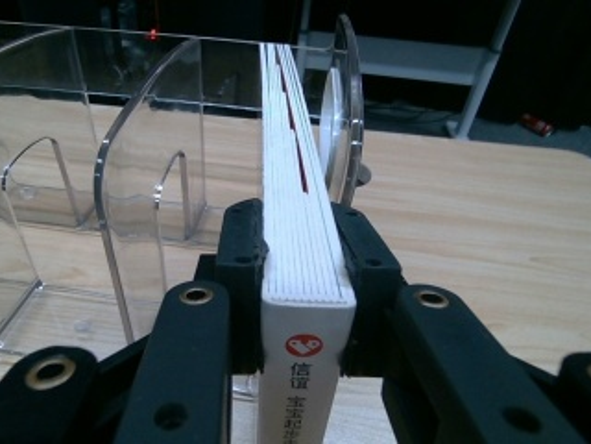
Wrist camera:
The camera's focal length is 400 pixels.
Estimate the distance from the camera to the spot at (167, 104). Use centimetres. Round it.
18
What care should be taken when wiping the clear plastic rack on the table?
Use a soft cloth to avoid scratches
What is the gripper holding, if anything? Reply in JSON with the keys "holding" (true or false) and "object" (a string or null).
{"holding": true, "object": "white book"}
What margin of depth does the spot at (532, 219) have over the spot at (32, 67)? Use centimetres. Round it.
13
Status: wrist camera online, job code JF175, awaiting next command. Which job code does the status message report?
JF175
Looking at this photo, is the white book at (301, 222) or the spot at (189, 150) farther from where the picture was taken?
spot at (189, 150)
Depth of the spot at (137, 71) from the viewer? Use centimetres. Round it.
24
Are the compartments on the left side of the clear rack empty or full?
The compartments on the left side are empty.
